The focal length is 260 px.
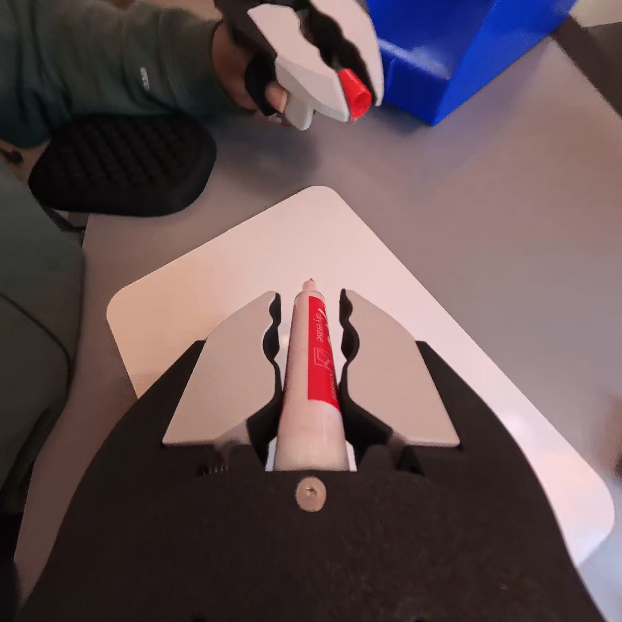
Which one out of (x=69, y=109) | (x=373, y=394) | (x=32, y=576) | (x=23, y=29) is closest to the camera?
(x=373, y=394)

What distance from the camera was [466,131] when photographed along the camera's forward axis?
10.97 inches

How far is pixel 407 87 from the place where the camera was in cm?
26.4

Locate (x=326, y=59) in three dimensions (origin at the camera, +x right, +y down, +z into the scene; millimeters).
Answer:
(12, -190, 197)

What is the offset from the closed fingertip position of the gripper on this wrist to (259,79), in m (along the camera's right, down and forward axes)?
(-0.037, -0.158, 0.043)

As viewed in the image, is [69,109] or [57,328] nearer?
[57,328]

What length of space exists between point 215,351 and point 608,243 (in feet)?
1.062

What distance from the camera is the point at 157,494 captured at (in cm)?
5.3

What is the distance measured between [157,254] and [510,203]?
0.328 metres

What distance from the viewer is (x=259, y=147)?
11.19 inches

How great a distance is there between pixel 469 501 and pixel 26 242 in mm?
294

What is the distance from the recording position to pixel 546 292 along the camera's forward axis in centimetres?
20.9

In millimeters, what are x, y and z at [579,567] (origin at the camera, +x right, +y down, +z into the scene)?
(152, 145, 148)

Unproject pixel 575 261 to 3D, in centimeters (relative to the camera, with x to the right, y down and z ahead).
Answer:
(22.0, -4.1, 21.7)

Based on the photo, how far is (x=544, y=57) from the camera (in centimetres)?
31.8

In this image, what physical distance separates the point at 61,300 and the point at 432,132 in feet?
1.253

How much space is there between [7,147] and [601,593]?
79.50 inches

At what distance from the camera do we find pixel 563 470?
6.47 inches

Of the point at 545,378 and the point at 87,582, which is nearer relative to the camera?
the point at 87,582

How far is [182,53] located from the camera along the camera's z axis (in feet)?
0.795

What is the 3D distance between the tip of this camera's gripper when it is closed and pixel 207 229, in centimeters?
15.7

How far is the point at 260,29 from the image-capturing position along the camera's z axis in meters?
0.167

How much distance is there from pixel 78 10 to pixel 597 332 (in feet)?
1.735

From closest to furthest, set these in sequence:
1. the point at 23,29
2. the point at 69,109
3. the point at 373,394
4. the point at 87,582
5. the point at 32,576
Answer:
1. the point at 87,582
2. the point at 373,394
3. the point at 32,576
4. the point at 23,29
5. the point at 69,109

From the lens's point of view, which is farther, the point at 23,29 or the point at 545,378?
the point at 23,29

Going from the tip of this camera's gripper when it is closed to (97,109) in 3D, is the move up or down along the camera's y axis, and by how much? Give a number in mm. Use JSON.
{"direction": "up", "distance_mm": 210}

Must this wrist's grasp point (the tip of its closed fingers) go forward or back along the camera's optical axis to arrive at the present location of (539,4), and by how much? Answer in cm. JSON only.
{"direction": "forward", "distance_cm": 9.9}
